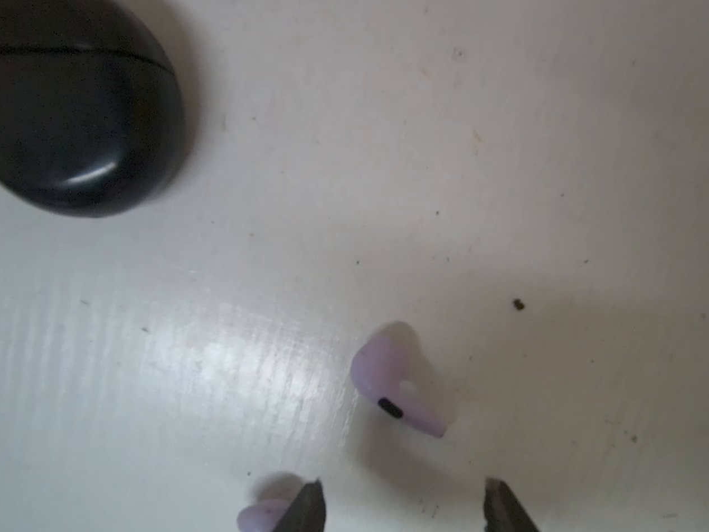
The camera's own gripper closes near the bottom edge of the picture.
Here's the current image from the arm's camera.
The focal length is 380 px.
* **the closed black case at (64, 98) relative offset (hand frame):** Left: 2.8 inches / up: 3.4 inches / forward: 1.1 inches.
